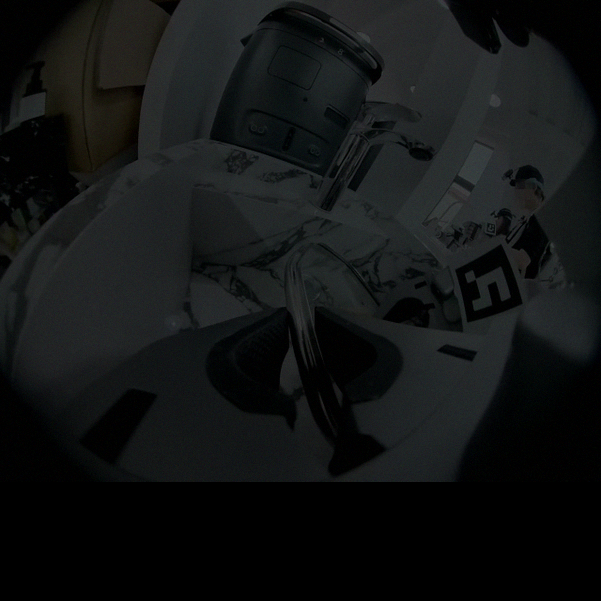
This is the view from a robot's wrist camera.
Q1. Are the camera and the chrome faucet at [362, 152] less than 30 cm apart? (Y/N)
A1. Y.

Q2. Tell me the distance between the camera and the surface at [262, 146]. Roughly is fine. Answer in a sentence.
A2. The surface at [262, 146] has a depth from the camera of 46 cm.

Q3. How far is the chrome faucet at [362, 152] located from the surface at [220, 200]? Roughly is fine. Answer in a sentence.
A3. The segment joining the chrome faucet at [362, 152] and the surface at [220, 200] has a length of 21 cm.

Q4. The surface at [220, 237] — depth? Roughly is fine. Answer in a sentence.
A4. The surface at [220, 237] is at a depth of 19 cm.

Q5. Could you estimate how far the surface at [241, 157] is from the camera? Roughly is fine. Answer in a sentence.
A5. The surface at [241, 157] sits 20 cm from the camera.

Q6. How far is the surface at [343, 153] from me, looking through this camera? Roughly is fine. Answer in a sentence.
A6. The image puts the surface at [343, 153] at a depth of 19 cm.

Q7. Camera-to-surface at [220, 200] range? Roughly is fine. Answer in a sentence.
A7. From the viewpoint of this photo, the surface at [220, 200] is 16 cm away.

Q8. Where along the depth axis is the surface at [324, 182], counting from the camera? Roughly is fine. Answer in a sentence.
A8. The distance from the camera to the surface at [324, 182] is 22 cm.

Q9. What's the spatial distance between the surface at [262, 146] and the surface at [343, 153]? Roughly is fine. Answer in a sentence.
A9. The surface at [343, 153] lies at a distance from the surface at [262, 146] of about 39 cm.

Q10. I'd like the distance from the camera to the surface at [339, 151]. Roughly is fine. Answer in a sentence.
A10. The distance from the camera to the surface at [339, 151] is 20 cm.

